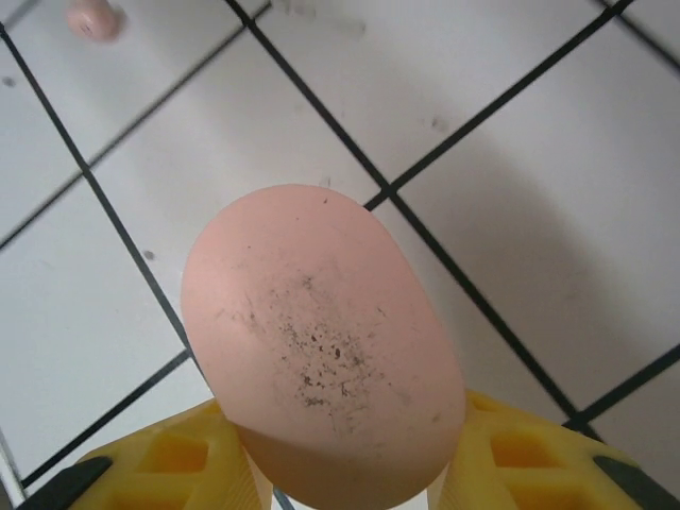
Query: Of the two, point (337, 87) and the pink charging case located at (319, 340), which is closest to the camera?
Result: the pink charging case located at (319, 340)
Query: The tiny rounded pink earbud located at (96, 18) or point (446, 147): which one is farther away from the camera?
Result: the tiny rounded pink earbud located at (96, 18)
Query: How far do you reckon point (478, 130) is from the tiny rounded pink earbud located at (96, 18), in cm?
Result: around 18.8cm
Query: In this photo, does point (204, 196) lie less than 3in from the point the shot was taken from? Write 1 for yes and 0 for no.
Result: 0
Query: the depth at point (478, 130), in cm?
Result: around 15.2cm
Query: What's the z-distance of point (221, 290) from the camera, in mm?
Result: around 69mm
